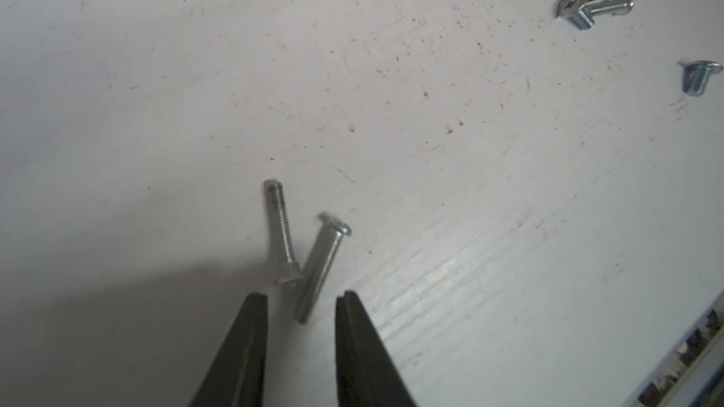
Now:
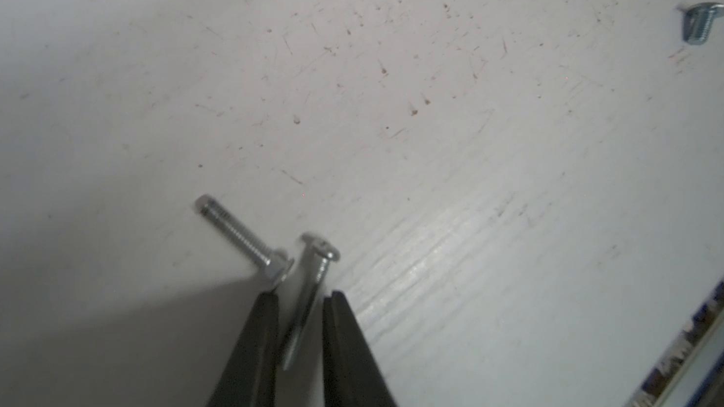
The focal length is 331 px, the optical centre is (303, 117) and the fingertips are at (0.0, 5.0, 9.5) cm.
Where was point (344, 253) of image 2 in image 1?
[386, 245]
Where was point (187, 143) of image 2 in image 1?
[262, 139]
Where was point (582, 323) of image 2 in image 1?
[587, 330]
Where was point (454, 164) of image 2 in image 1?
[482, 179]
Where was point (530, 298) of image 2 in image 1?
[544, 301]
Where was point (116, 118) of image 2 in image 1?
[205, 113]
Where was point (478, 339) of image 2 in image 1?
[498, 331]
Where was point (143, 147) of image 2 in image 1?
[226, 139]
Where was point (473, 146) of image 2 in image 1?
[498, 165]
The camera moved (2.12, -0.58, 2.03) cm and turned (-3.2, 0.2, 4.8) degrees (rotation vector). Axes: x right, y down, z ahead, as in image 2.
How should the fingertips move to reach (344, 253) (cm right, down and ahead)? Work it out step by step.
Same point in image 1: (386, 245)
Lens distortion: small
Corrected for the turn = (386, 245) rotated by (3.2, -0.2, -4.8) degrees = (393, 217)
Parallax in x = 393 - 344 = 49 px
Pixels from centre = 393 - 303 = 90 px
Depth = (focal length · move right - pixels from centre · move ahead) / parallax = (331 · 2.12 - 90 · 2.03) / 49 = (701.72 - 182.7) / 49 = 519.02 / 49 = 10.6 cm
Right of the camera ≈ 1.3 cm
Down from the camera ≈ 4.1 cm
From the fingertips = (right, down, depth) - fingertips = (1.3, 4.1, 10.6) - (0.0, 5.0, 9.5) = (1.3, -0.9, 1.1) cm
Between the fingers? maybe
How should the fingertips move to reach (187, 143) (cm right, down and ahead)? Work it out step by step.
Same point in image 1: (262, 139)
Lens distortion: small
Corrected for the turn = (262, 139) rotated by (3.2, -0.2, -4.8) degrees = (262, 124)
Parallax in x = 262 - 187 = 75 px
Pixels from centre = 262 - 303 = -41 px
Depth = (focal length · move right - pixels from centre · move ahead) / parallax = (331 · 2.12 - (-41) · 2.03) / 75 = (701.72 - (-83.23)) / 75 = 784.95 / 75 = 10.5 cm
Right of the camera = (x - centre x) · depth / focal length = (187 - 303) · 10.5 / 331 = -3.7 cm
Down from the camera = (y - centre y) · depth / focal length = (143 - 117) · 10.5 / 331 = 0.8 cm
From the fingertips = (right, down, depth) - fingertips = (-3.7, 0.8, 10.5) - (0.0, 5.0, 9.5) = (-3.7, -4.2, 1.0) cm
Between the fingers? no
